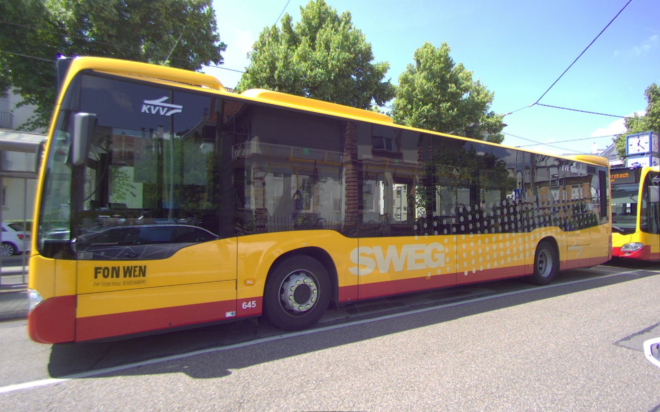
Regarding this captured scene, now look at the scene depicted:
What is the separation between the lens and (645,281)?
7.42m

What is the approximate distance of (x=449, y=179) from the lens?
934cm

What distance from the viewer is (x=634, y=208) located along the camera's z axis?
9.74m

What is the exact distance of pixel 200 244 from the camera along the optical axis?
12.1 feet

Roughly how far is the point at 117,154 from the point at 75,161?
2.44 m

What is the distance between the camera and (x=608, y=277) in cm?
767

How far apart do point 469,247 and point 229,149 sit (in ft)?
14.6

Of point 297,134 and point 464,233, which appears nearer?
point 297,134

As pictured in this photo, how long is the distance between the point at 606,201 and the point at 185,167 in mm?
10465

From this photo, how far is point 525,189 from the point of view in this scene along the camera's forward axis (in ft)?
35.9

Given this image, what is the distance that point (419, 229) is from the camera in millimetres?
5303

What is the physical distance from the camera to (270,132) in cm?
420

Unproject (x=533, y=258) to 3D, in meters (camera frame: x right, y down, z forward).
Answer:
(4.25, 1.01, 7.14)

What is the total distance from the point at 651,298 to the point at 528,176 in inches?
208

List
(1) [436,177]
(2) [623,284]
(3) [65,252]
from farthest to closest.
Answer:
(1) [436,177]
(2) [623,284]
(3) [65,252]

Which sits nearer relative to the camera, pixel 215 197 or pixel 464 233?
pixel 215 197

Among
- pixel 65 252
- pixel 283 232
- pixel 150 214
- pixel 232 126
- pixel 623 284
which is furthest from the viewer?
pixel 623 284

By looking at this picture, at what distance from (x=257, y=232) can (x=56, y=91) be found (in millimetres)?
2284

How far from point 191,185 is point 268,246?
1.32m

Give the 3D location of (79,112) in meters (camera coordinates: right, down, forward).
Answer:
(-2.21, -0.81, 2.96)

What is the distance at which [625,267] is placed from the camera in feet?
30.0

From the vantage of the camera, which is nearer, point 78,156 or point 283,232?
point 78,156

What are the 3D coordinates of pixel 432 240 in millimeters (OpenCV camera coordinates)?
(1657, 510, 5580)
